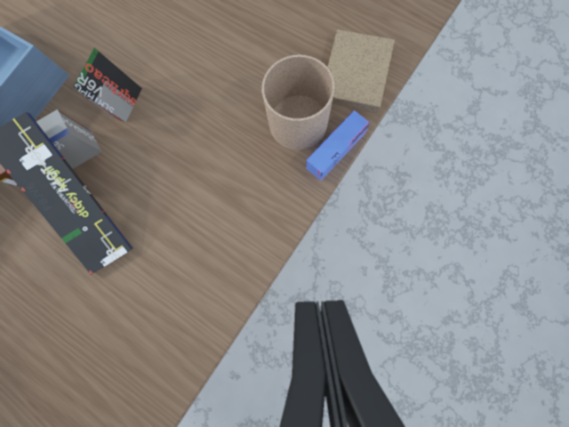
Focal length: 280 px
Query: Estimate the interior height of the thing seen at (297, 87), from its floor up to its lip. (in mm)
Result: 63 millimetres
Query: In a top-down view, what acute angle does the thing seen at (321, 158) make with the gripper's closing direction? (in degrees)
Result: 45 degrees
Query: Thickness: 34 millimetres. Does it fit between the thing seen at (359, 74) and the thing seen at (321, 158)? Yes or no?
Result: no
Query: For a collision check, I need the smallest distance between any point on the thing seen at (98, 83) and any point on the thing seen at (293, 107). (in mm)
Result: 165 millimetres
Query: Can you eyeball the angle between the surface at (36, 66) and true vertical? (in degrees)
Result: 0 degrees
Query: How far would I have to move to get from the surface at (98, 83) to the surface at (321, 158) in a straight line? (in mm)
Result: 253 millimetres
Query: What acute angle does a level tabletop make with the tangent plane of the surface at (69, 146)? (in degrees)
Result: 90 degrees
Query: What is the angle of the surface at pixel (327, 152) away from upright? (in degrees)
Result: 90 degrees
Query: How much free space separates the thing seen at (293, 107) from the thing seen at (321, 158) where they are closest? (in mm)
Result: 10 millimetres
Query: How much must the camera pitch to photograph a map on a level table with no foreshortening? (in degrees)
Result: 11 degrees
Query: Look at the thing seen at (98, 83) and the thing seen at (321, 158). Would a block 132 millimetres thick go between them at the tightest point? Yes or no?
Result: yes
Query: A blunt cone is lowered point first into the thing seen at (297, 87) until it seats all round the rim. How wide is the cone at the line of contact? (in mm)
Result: 64 millimetres
